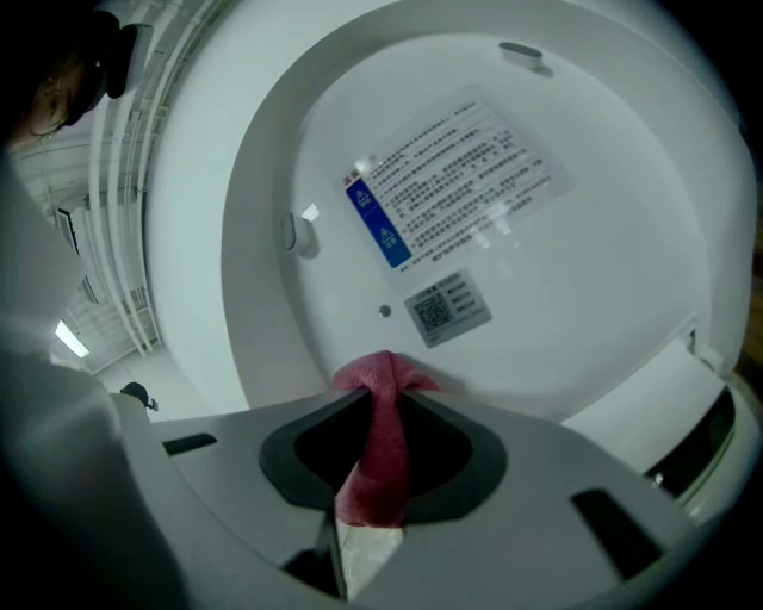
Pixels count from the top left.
The vector from the pink cloth at column 379, row 373 to the printed label at column 451, row 307 has a length of 0.064 m.
Measured across, the printed label at column 451, row 307 comes to 0.048 m.
In camera coordinates, the pink cloth has a depth of 0.106 m.
The distance between the lens and the printed label at column 451, row 307 is 0.118 m.
